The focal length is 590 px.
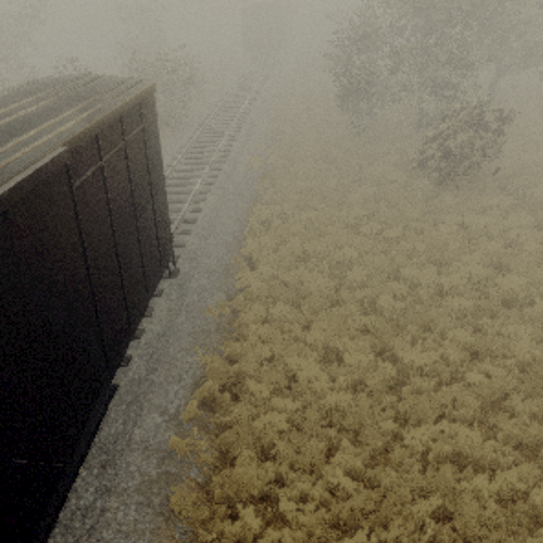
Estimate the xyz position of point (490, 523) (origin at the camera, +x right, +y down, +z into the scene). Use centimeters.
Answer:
(301, 353, 814)

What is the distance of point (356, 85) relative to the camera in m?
27.8

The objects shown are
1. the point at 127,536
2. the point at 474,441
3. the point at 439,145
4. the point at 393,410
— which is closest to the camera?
the point at 127,536

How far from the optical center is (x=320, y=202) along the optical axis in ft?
71.1

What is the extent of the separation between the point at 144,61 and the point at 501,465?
94.6ft

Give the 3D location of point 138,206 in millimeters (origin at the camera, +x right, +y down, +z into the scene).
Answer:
(-2469, -1143, 10766)

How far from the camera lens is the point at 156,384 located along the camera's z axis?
1097cm

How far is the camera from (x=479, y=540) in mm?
8170

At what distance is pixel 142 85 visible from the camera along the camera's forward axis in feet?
38.0

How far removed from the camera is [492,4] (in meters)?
25.7

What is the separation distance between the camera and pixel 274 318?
1377 cm

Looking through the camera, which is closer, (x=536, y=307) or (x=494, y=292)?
(x=536, y=307)

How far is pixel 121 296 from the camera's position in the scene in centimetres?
955

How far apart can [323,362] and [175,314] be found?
360 centimetres

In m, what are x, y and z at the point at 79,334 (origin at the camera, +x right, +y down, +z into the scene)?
(-2.59, 0.87, 7.62)

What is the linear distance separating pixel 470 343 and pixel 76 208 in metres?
8.66

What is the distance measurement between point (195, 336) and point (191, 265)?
3761mm

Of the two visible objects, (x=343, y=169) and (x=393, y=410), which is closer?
(x=393, y=410)

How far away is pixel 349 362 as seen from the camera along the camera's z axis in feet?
39.0

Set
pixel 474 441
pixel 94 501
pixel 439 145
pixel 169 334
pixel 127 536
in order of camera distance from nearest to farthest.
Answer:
pixel 127 536
pixel 94 501
pixel 474 441
pixel 169 334
pixel 439 145

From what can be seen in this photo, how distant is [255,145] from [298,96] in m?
13.6
